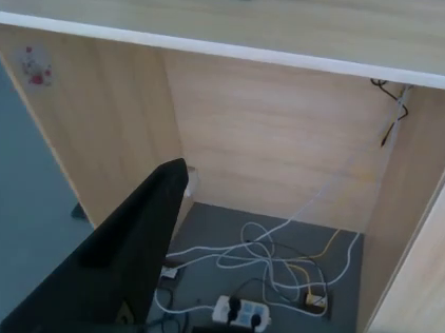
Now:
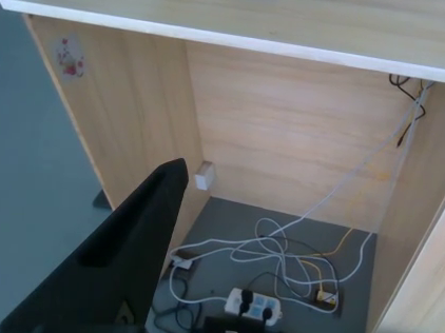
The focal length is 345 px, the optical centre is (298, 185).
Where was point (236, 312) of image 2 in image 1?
[224, 320]
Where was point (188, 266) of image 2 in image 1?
[173, 274]
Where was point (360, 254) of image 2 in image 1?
[347, 255]
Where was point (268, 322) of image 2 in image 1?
[257, 329]
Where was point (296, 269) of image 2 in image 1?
[284, 273]
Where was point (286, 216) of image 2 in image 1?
[272, 220]
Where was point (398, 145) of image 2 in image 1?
[381, 146]
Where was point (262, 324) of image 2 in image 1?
[251, 331]
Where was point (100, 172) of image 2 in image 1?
[75, 184]
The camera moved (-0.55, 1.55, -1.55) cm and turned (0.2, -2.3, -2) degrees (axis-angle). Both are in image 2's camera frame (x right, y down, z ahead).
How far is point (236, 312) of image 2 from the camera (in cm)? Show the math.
Match in image 1: (224, 320)
Lens distortion: small
Corrected for the turn = (224, 320) rotated by (-0.2, 2.3, 2) degrees = (234, 318)
Parallax in y = 318 - 312 = 6 px, too small to triangulate
Depth ≈ 112.1 cm
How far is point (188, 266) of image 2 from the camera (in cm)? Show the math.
Match in image 1: (173, 274)
Lens distortion: small
Corrected for the turn = (173, 274) rotated by (-0.2, 2.3, 2) degrees = (185, 270)
Parallax in y = 270 - 266 = 4 px, too small to triangulate
Depth ≈ 125.2 cm
